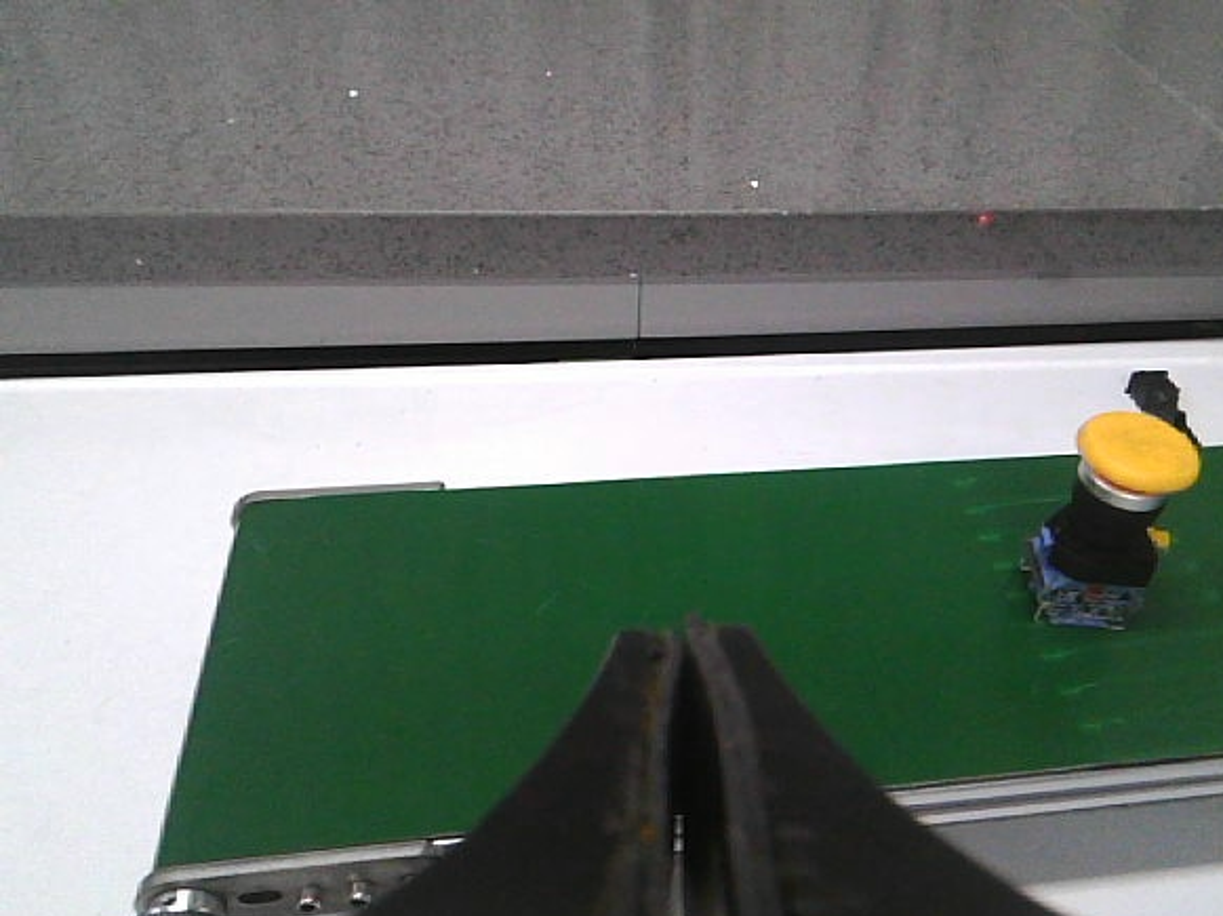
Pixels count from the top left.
- How much is the width of the yellow button?
- Around 3.6 centimeters
- Distance of the yellow button from the lens?
- Around 33.7 centimeters
